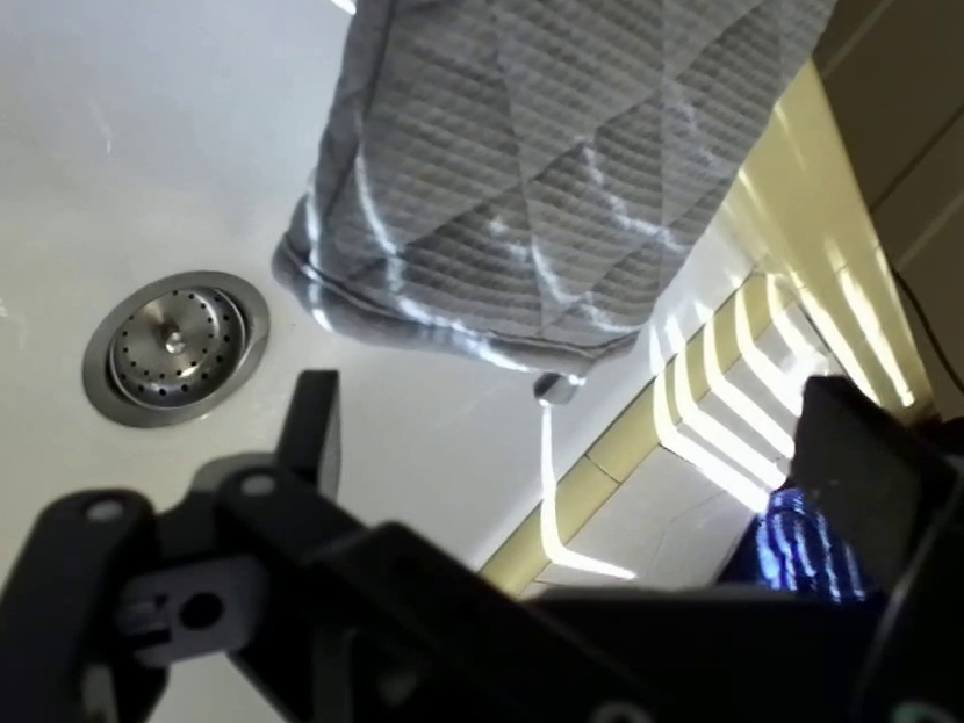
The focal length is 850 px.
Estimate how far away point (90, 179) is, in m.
0.396
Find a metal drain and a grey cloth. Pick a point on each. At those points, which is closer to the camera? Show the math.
Metal drain: pixel (178, 342), depth ≈ 49.1 cm
Grey cloth: pixel (590, 20), depth ≈ 18.7 cm
Comparison: 18.7 < 49.1
Closer: grey cloth
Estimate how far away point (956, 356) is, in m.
1.420
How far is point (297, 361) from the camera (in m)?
0.535
